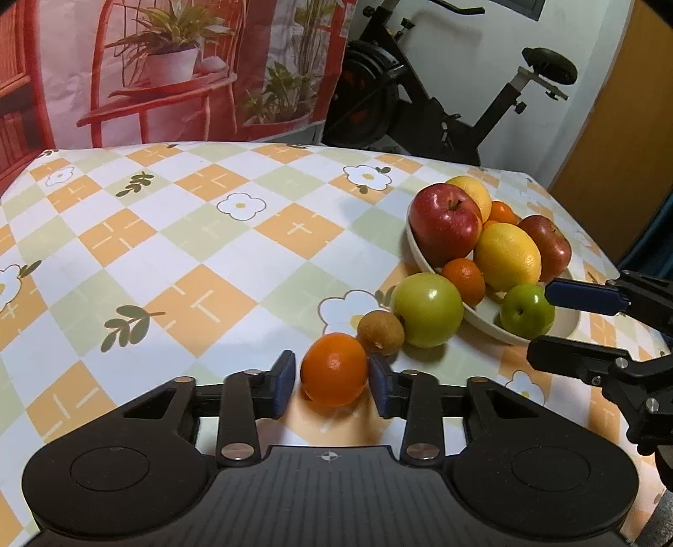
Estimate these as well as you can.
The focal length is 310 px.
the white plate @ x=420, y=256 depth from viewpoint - 0.222 metres
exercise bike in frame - Yes
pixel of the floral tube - Not in the image
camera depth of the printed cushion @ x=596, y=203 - Printed cushion not found
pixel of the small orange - x=335, y=368
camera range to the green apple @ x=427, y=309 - 0.176 metres
